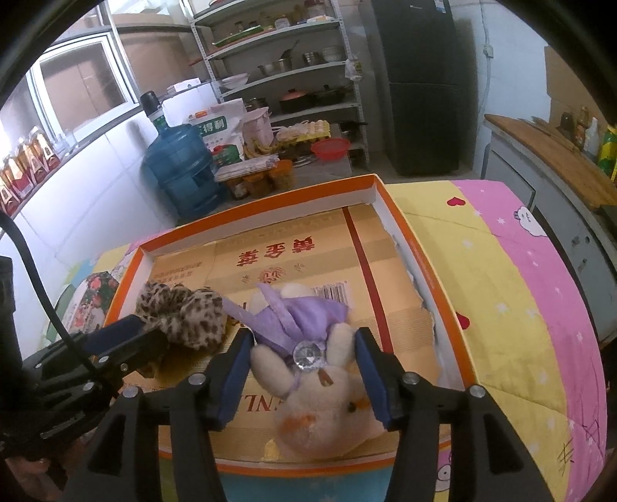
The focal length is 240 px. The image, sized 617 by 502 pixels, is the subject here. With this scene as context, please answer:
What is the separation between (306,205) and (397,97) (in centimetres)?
153.7

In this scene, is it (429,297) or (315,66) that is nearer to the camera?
(429,297)

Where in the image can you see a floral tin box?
(93, 294)

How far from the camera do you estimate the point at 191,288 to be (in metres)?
0.218

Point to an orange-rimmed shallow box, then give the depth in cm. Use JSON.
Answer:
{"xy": [417, 249], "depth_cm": 15.0}

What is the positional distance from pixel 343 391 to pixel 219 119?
128.6 cm

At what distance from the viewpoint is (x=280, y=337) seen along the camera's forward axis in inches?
4.65

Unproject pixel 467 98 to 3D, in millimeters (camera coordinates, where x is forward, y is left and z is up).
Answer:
(1062, -1178, 1244)

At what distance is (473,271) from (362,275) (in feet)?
0.309

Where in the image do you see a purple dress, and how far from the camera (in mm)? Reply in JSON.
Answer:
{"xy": [302, 320], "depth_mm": 124}

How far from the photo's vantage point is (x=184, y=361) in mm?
163

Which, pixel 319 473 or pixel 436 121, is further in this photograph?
pixel 436 121

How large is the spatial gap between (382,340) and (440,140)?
1848mm

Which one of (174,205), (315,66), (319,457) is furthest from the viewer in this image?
(315,66)

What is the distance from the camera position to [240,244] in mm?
243

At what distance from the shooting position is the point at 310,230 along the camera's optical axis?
0.752 feet

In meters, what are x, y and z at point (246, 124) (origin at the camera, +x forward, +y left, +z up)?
(1.059, 0.316, 0.771)

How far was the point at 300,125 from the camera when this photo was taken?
3.879 ft

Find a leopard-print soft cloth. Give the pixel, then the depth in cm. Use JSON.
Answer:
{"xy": [185, 313], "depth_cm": 16.0}

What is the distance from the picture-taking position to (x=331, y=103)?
1.452 m

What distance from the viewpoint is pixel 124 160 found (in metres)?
0.644
